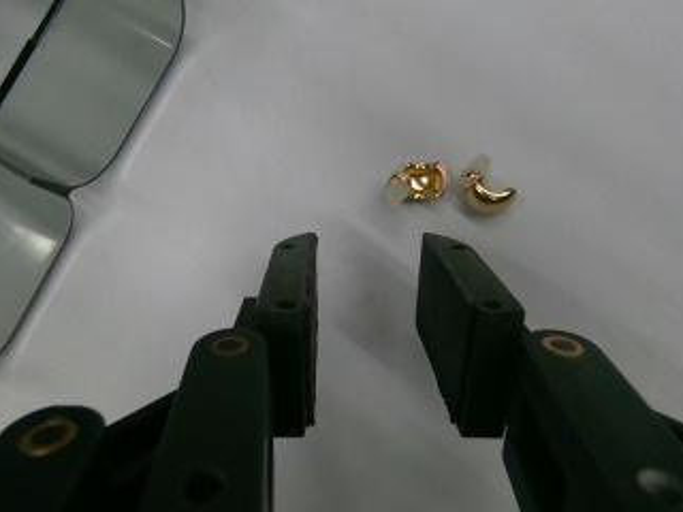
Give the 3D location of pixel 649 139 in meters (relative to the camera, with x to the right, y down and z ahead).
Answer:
(0.083, -0.031, 0.126)

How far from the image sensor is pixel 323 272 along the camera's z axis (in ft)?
0.413

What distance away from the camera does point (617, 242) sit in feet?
0.410

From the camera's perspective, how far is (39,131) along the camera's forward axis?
129mm

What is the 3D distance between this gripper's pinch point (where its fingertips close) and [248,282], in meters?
0.034

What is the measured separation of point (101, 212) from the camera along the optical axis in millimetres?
128

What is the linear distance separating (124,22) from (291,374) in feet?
0.382

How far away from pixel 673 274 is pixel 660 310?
0.034 ft

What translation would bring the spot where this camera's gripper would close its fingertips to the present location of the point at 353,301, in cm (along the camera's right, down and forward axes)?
(-0.3, 0.6, 1.3)

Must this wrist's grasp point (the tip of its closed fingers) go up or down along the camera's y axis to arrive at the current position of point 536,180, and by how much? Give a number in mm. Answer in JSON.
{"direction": "up", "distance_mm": 27}

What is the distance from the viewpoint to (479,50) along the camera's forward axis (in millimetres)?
129

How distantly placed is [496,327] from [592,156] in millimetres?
80

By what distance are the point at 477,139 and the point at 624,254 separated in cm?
5.0

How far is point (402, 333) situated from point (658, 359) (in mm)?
67

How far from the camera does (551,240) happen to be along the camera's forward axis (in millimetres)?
125

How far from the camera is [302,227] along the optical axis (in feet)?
0.416

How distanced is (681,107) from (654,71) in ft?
0.040

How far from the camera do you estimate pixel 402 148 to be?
12.7cm

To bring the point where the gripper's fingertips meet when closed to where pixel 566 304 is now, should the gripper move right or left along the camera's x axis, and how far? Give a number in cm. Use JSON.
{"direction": "right", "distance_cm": 5.4}

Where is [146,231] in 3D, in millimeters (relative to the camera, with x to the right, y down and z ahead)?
(-54, -7, 127)

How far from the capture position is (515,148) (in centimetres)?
12.7

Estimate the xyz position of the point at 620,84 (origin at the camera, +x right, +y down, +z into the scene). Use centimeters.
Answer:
(7.6, -4.7, 12.7)
